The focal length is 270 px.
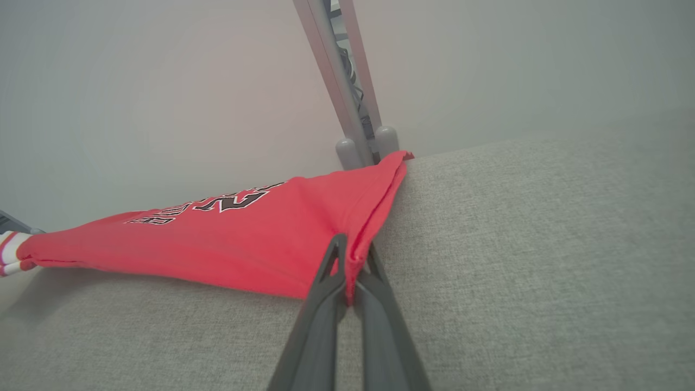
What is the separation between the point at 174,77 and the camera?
44.0 cm

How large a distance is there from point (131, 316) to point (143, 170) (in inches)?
21.59

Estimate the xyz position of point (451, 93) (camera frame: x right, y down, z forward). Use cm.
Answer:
(16.8, -20.1, 43.0)

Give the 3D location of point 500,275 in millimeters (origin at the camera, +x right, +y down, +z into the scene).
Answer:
(75, 28, 130)

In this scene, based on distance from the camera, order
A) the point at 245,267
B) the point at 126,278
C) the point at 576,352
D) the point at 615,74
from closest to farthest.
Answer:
1. the point at 576,352
2. the point at 245,267
3. the point at 126,278
4. the point at 615,74

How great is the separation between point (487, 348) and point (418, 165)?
0.482 ft

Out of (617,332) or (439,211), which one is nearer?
(617,332)

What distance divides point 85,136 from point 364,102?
1.926 ft

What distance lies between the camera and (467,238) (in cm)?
15.1

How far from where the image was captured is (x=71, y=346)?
0.615 feet

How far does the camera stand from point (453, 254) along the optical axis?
14.6cm

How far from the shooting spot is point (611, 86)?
391 mm

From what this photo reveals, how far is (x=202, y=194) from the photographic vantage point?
63.9cm

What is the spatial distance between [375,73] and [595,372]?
1.422 feet

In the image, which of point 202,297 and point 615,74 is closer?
point 202,297

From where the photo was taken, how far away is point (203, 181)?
615mm

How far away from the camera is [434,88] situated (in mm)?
427

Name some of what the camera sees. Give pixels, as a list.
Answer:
- garment [233,239]
